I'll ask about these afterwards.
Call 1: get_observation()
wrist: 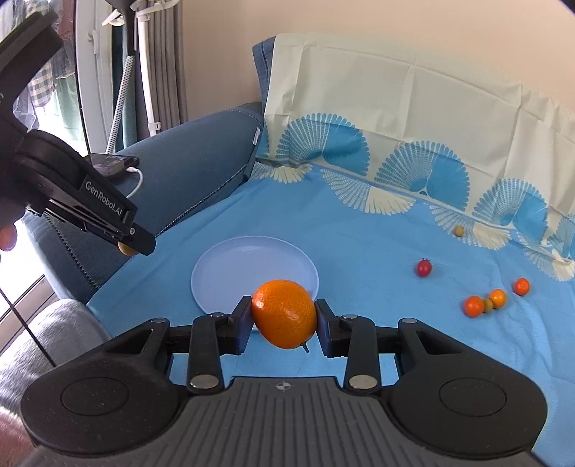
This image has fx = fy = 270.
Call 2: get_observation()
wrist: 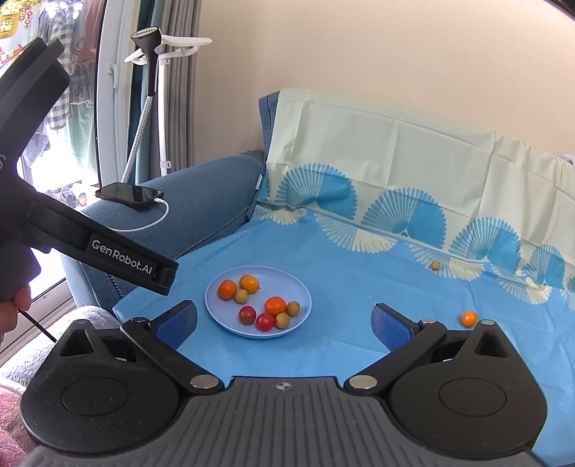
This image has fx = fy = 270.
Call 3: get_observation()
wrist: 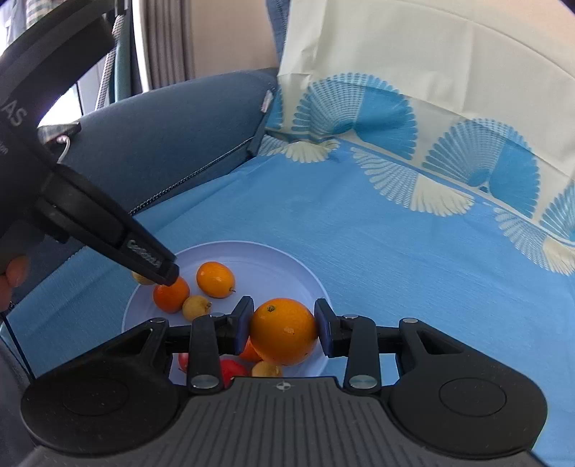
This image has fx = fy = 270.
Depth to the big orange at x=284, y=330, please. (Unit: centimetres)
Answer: Around 11 centimetres.
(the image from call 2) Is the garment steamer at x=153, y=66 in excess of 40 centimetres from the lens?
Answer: Yes.
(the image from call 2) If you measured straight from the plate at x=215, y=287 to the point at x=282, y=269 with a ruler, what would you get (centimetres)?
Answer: Around 16 centimetres.
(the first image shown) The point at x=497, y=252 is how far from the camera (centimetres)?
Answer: Around 48 centimetres.
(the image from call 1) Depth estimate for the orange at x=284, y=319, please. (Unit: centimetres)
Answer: Around 12 centimetres.
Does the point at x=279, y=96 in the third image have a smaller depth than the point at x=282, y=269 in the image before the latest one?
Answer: Yes.
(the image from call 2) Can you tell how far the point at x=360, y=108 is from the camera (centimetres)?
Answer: Around 70 centimetres.
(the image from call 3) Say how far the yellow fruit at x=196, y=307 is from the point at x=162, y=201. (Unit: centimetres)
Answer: Around 20 centimetres.
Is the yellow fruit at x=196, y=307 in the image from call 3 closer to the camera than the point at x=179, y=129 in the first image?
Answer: Yes.
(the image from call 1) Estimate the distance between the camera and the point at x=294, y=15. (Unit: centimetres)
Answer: Around 63 centimetres.
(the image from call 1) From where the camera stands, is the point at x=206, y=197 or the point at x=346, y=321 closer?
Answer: The point at x=346, y=321.
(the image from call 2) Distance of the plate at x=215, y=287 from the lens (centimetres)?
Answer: Around 49 centimetres.
